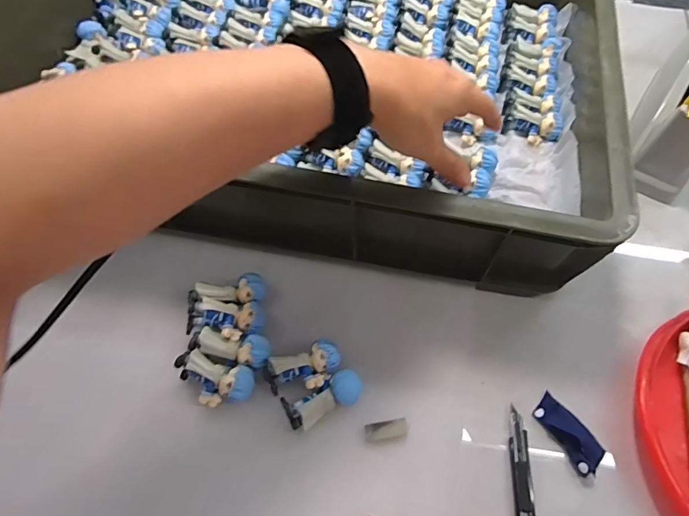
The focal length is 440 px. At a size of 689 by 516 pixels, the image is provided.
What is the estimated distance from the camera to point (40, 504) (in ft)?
1.13

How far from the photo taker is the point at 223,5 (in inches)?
21.37

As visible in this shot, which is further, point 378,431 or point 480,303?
point 480,303

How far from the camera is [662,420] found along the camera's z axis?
0.34 metres

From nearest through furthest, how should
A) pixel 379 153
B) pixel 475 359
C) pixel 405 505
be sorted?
pixel 405 505 < pixel 475 359 < pixel 379 153

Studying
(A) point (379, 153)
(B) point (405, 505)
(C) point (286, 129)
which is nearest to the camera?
(C) point (286, 129)

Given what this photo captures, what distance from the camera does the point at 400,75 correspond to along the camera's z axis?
24.4 centimetres

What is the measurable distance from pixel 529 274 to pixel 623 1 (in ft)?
1.67

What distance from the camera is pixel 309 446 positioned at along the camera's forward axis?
35.7 centimetres

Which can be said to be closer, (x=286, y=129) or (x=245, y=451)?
(x=286, y=129)

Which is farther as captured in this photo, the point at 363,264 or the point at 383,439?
the point at 363,264

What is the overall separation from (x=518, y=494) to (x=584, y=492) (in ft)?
0.18

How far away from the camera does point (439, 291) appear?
1.333 feet

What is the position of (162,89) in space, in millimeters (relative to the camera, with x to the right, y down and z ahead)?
(-72, -68, 187)

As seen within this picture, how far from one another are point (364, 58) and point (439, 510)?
32.4cm

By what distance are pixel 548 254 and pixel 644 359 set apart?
0.12m

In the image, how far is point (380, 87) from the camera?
236 millimetres

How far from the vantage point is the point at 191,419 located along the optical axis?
1.227 ft

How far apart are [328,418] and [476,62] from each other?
15.93 inches

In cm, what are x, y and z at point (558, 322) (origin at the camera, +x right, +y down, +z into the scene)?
(20.5, 6.2, 39.3)

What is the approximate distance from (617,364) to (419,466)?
0.657 feet

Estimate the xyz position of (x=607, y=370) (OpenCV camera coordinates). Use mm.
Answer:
(237, 102, 365)

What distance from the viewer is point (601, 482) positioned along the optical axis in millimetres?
328
